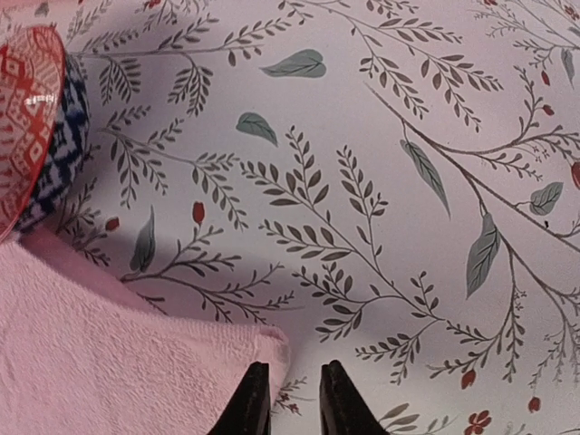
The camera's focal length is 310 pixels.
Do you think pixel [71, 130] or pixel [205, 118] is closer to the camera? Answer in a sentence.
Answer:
I'd say pixel [71, 130].
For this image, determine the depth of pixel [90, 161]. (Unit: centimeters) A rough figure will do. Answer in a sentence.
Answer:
I'd say 15 centimeters.
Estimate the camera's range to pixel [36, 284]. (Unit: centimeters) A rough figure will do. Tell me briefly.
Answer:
Roughly 13 centimeters.
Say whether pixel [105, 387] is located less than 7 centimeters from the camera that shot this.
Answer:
no
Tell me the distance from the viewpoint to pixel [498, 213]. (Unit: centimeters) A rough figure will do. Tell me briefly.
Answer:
13 centimeters.
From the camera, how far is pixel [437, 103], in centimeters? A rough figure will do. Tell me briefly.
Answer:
14 centimeters from the camera.
